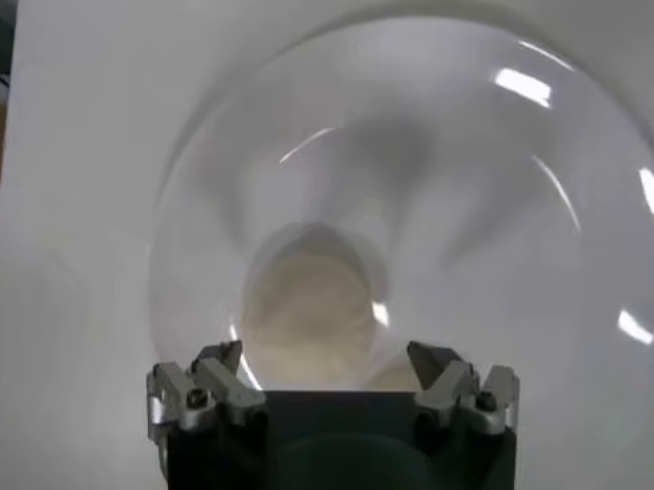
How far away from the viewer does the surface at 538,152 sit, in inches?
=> Approximately 10.4 in
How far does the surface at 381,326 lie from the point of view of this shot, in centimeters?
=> Approximately 28.4 cm
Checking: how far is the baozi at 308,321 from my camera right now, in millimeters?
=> Approximately 280 mm
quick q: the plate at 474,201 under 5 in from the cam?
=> No
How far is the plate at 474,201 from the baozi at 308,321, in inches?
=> Approximately 5.0 in
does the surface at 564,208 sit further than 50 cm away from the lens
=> No
